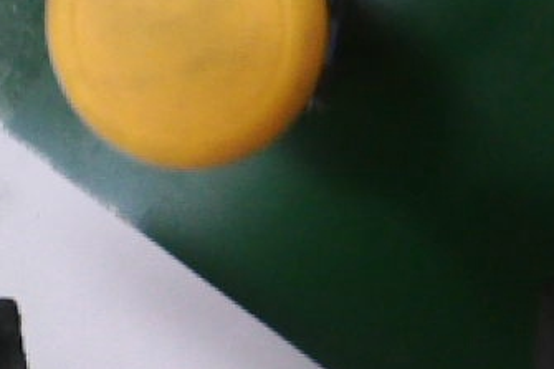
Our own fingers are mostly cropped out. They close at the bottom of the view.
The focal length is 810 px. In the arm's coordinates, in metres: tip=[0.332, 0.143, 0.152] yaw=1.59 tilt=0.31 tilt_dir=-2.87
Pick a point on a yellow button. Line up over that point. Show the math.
Yellow button: at (187, 30)
Going straight down, the gripper lands at: (308, 255)
Gap right in the picture ≈ -0.010 m
Gap up in the picture ≈ 0.046 m
Picture right, in the arm's axes = (cos(yaw), sin(yaw)) = (cos(1.59), sin(1.59)) = (-0.019, 1.000)
Picture up, in the arm's axes = (-sin(yaw), cos(yaw)) = (-1.000, -0.019)
Move = gap right · picture right + gap up · picture up = -0.010 · (-0.019, 1.000) + 0.046 · (-1.000, -0.019) = (-0.046, -0.011) m
New position = tip + move = (0.332, 0.143) + (-0.046, -0.011) = (0.286, 0.132) m
Distance to move = √((-0.046)² + (-0.011)²) = 0.047 m
Lined up before moving (within 0.02 m)? 0.047 ≥ 0.02, so no
